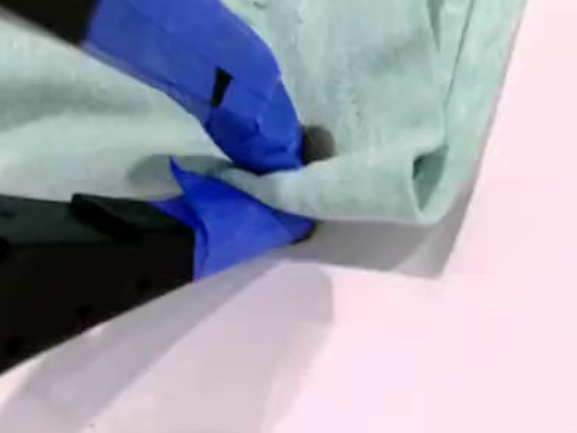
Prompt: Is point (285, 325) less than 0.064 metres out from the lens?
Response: no

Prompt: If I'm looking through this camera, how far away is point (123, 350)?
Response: Roughly 0.161 metres.

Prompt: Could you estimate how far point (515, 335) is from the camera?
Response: It's roughly 0.123 metres from the lens.

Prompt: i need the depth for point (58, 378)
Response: Point (58, 378) sits about 0.166 metres away.

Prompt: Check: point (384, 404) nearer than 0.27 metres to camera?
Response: yes

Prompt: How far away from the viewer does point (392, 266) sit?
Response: I'd say 0.141 metres.

